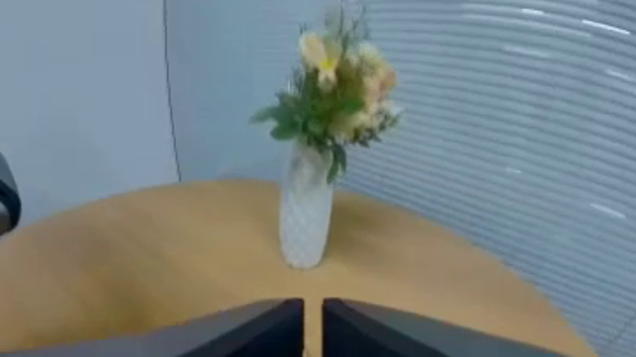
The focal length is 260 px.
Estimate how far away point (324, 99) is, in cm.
26.7
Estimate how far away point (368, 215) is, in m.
0.591
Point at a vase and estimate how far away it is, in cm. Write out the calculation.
Position in the image: (306, 203)
Opposite edges: (280, 204), (331, 209)
Span in the image = sqrt((331 - 280)^2 + (209 - 204)^2) = 51 px
Real span ≈ 7.0 cm
Distance from the camera = focal length * real span / span in the image = 260 * 7.0 / 51 = 35.7 cm
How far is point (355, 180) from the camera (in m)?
0.748
